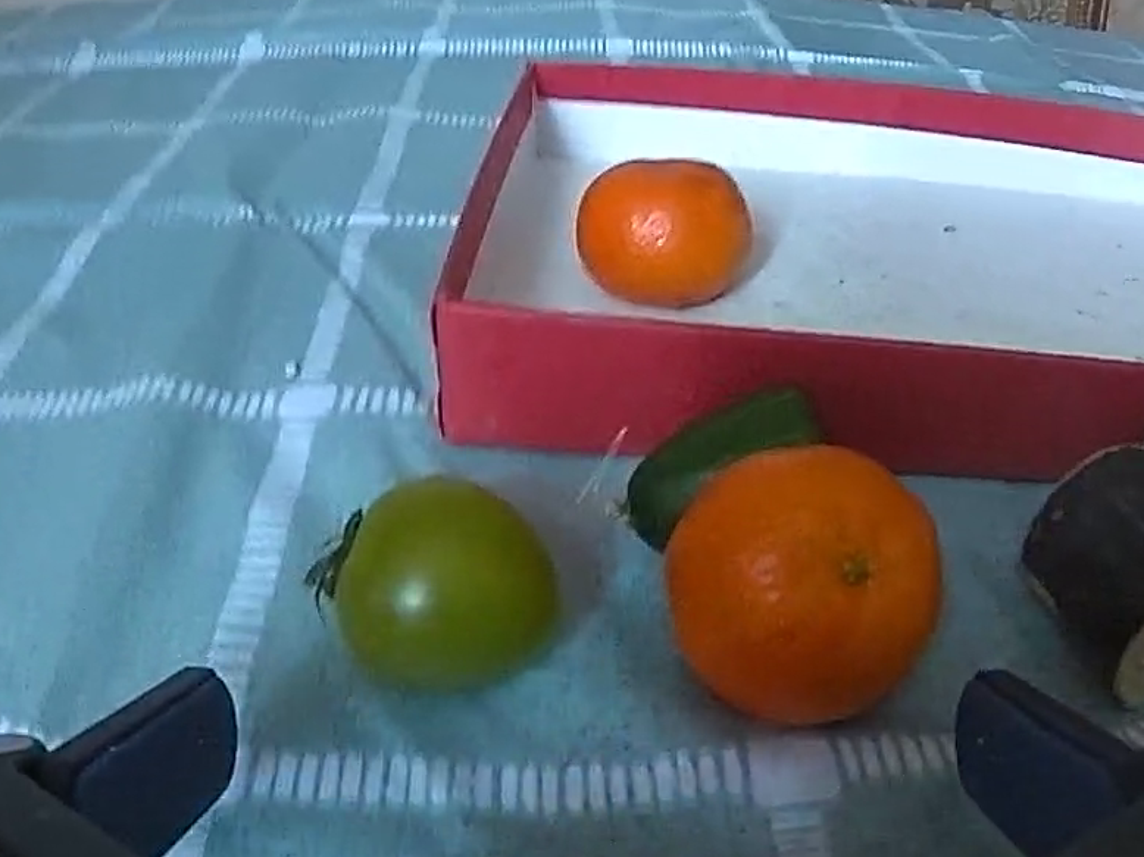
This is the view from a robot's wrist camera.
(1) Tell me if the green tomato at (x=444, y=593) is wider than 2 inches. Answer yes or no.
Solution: No
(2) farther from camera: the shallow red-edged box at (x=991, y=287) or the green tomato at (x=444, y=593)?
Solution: Out of the shallow red-edged box at (x=991, y=287) and the green tomato at (x=444, y=593), the one further from the camera is the shallow red-edged box.
